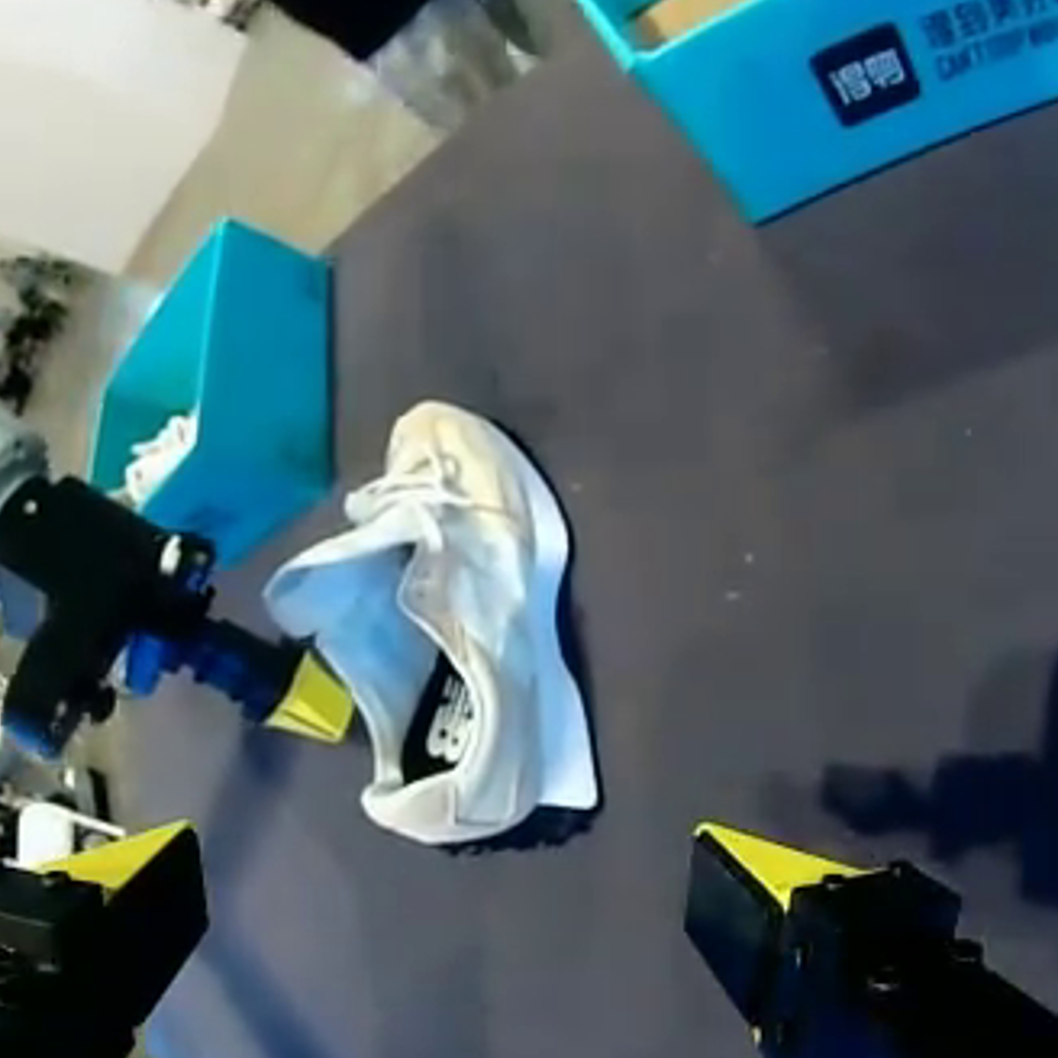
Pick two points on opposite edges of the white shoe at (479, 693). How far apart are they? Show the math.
Real size: about 20.6 cm
Opposite edges: (378, 482), (535, 811)
Size in pixels = sqrt((535 - 378)^2 + (811 - 482)^2) = 365 px
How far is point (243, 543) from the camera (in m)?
0.69
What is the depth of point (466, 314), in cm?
51.3
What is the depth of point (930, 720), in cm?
24.1
